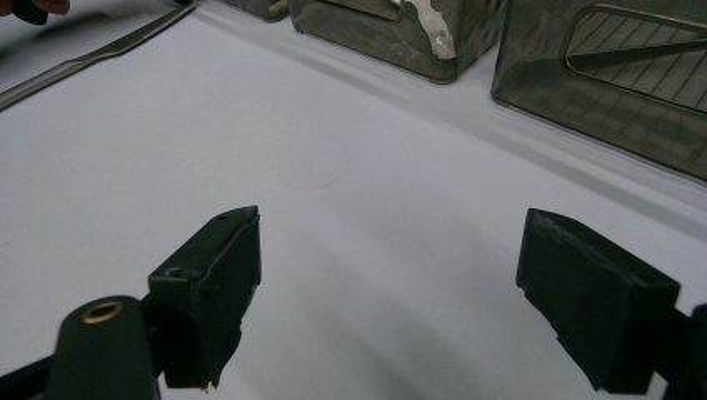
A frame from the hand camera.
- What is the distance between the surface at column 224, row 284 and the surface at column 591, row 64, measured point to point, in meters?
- About 0.185 meters.
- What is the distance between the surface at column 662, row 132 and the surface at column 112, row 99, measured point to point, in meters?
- About 0.333 meters.
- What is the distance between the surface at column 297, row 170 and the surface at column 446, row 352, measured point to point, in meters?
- About 0.113 meters.
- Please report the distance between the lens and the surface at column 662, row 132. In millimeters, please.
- About 158 millimeters.
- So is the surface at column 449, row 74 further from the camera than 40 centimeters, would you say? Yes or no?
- No.
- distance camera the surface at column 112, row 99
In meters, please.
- About 0.264 meters.
